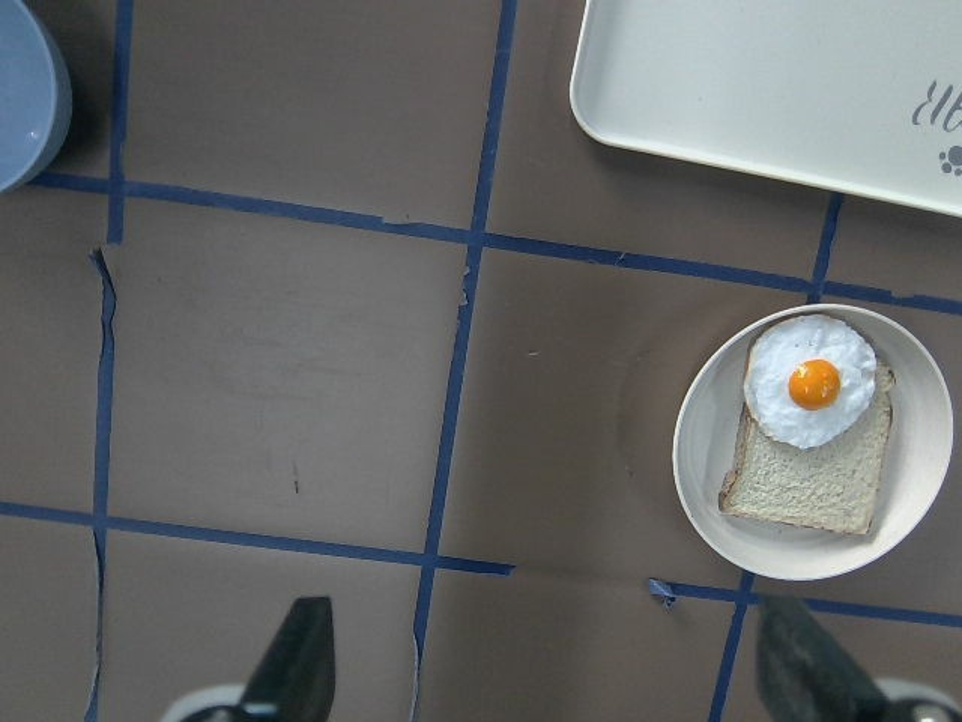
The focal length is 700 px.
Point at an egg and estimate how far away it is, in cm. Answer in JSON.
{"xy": [809, 376], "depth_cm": 46.5}
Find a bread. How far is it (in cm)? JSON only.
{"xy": [822, 488], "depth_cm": 49.6}
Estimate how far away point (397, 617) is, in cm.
52.7
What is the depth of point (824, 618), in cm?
53.8
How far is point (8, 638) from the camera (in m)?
0.521
